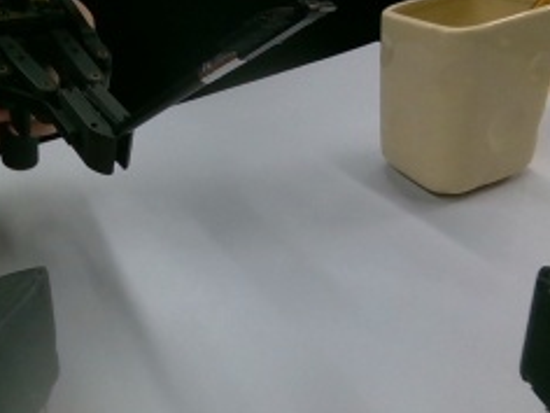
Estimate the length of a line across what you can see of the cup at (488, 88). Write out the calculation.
Real size ≈ 9.9 cm
Endpoints: (381, 88), (548, 88)
Apparent size = 548 - 381 = 167 px
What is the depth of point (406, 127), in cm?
33.4
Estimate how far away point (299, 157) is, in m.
0.42
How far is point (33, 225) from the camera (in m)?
0.40
